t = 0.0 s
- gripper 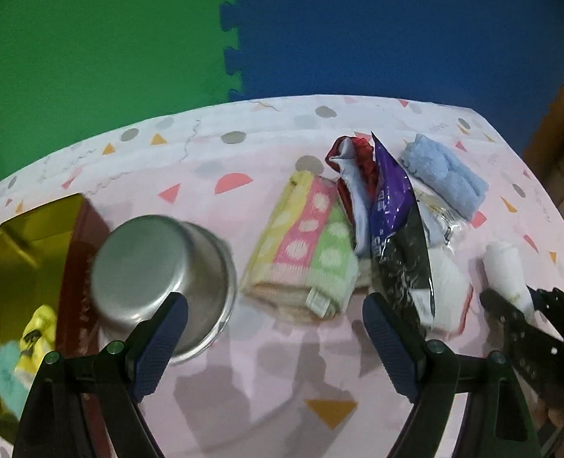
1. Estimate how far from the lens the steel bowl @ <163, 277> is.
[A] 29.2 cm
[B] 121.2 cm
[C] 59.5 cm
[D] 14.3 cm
D
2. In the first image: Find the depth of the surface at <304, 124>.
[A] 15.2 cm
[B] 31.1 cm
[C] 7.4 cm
B
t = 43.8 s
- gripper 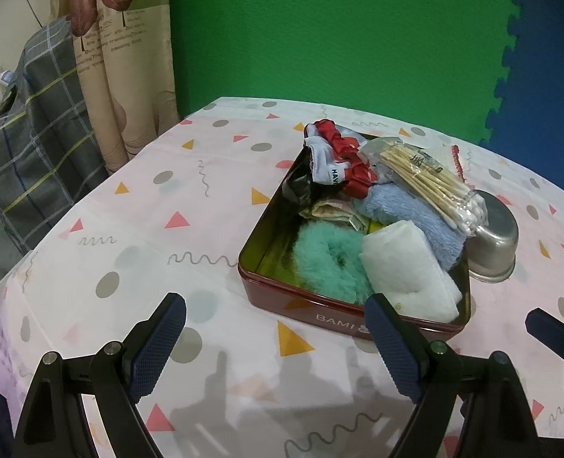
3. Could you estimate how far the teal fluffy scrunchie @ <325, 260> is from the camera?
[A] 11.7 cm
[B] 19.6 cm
B
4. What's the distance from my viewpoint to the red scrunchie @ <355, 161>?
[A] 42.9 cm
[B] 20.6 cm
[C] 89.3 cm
B
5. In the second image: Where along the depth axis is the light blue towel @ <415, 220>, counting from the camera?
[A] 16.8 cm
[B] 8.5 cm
A
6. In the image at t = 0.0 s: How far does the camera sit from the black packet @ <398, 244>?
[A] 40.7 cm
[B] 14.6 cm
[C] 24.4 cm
B
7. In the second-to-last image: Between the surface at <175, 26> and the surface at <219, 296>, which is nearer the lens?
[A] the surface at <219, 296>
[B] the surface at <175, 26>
A
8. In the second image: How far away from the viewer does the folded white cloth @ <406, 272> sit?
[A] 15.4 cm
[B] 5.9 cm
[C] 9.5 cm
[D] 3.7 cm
A
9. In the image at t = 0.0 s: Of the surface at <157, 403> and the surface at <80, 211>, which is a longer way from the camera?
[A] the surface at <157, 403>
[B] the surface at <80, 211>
B
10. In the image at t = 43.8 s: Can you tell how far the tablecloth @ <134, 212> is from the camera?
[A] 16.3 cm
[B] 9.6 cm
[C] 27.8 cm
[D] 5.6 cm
C
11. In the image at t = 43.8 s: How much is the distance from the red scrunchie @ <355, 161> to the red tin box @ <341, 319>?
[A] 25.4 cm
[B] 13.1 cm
B
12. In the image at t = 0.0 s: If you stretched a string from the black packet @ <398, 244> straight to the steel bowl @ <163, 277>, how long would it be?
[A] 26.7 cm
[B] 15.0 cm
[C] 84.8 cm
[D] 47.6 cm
B
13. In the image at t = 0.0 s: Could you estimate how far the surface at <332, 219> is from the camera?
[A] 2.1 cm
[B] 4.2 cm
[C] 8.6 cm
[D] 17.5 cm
D
